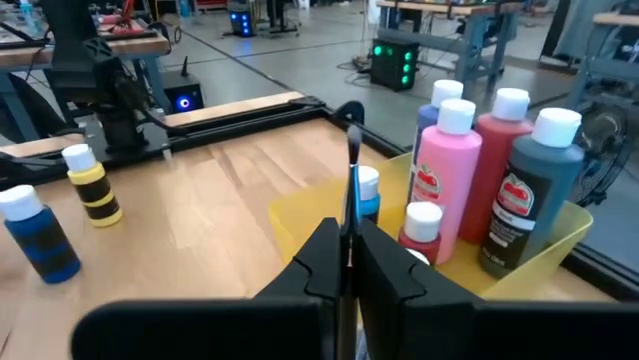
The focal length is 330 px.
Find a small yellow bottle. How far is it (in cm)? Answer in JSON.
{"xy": [87, 175], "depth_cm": 35.9}
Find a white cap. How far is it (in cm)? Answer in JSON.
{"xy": [557, 123], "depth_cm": 24.0}
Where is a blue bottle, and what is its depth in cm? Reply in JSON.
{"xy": [32, 224], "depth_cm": 28.9}
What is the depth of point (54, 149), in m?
0.571
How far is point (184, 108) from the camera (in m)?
2.210
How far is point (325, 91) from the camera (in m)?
3.485
